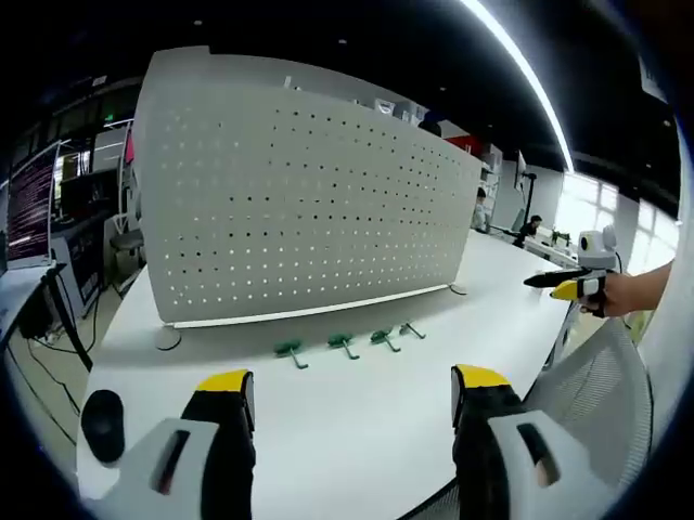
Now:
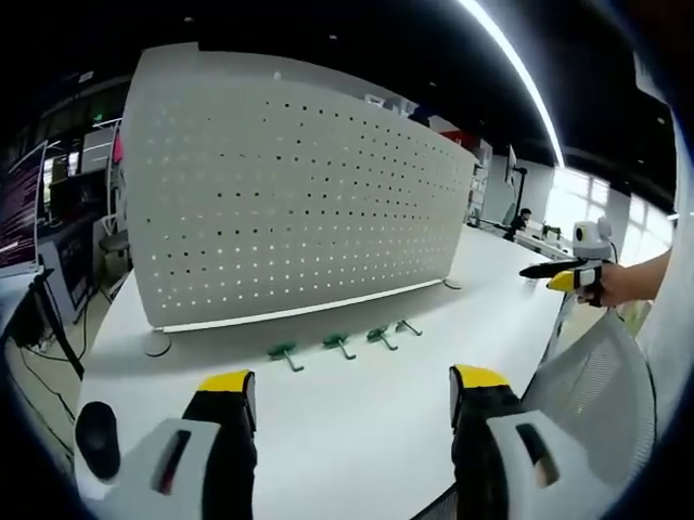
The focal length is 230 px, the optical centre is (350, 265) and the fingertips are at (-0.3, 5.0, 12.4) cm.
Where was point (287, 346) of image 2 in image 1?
[293, 345]
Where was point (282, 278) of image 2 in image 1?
[290, 280]
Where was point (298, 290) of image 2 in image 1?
[306, 292]
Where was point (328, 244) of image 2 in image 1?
[336, 247]
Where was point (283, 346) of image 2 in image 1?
[289, 344]
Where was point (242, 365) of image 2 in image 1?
[248, 362]
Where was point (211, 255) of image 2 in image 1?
[223, 255]
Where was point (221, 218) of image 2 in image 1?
[233, 220]
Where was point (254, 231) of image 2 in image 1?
[264, 234]
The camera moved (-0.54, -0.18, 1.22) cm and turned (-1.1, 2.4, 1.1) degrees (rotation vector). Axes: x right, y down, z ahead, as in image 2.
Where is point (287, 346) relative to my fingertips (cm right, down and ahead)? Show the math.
Same point in image 1: (293, 345)
Lens distortion: small
Without the rotation = (293, 345) rotated by (1.1, -2.4, -1.1) degrees = (285, 342)
Parallax in y = 342 - 346 = -4 px, too small to triangulate
Estimated depth ≈ 30.2 cm
Right of the camera ≈ -8.9 cm
Down from the camera ≈ 11.6 cm
Offset = (right, down, depth) - fingertips = (-8.9, 11.6, 30.2) - (-0.3, 5.0, 12.4) = (-8.6, 6.6, 17.8) cm
Between the fingers? no
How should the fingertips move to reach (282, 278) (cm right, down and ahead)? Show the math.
Same point in image 1: (290, 280)
Lens distortion: small
Without the rotation = (290, 280) rotated by (1.1, -2.4, -1.1) degrees = (280, 277)
Parallax in x = 280 - 282 = -2 px, too small to triangulate
Estimated depth ≈ 35.3 cm
Right of the camera ≈ -10.8 cm
Down from the camera ≈ 2.2 cm
Offset = (right, down, depth) - fingertips = (-10.8, 2.2, 35.3) - (-0.3, 5.0, 12.4) = (-10.5, -2.8, 22.9) cm
Between the fingers? no
